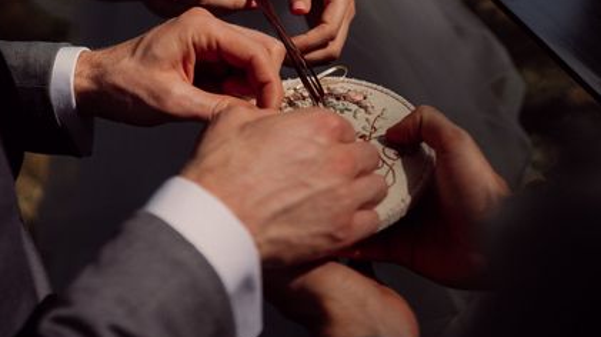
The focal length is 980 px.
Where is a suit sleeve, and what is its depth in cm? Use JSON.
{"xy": [40, 99], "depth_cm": 71.1}
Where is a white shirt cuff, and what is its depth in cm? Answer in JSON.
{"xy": [216, 247], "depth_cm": 52.8}
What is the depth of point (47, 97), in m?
0.712
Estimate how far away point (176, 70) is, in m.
0.690
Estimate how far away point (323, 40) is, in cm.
75.8
